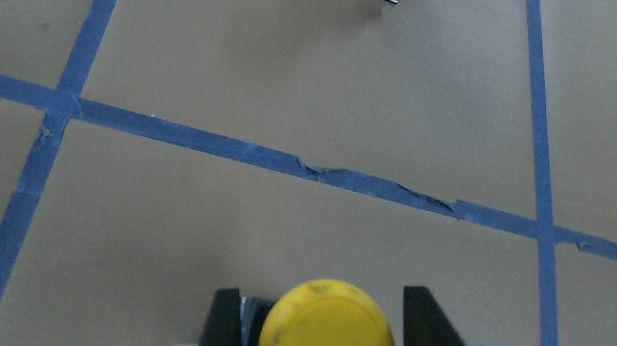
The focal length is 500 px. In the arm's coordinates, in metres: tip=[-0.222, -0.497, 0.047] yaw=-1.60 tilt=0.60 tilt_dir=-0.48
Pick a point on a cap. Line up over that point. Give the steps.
Cap: at (327, 337)
Where the gripper would land: (321, 315)
Gap right in the image ≈ -0.006 m
Gap up in the image ≈ -0.007 m
Image right, in the arm's axes = (cos(yaw), sin(yaw)) = (cos(-1.60), sin(-1.60)) = (-0.029, -1.000)
Image up, in the arm's axes = (-sin(yaw), cos(yaw)) = (1.000, -0.029)
Move = gap right * image right + gap up * image up = -0.006 * (-0.029, -1.000) + (-0.007) * (1.000, -0.029) = (-0.007, 0.006) m
Target = tip + move = (-0.222, -0.497) + (-0.007, 0.006) = (-0.229, -0.491) m
Length of the move = sqrt((-0.007)^2 + 0.006^2) = 0.009 m
Lined up already (within 0.02 m)? 0.009 < 0.02, so yes
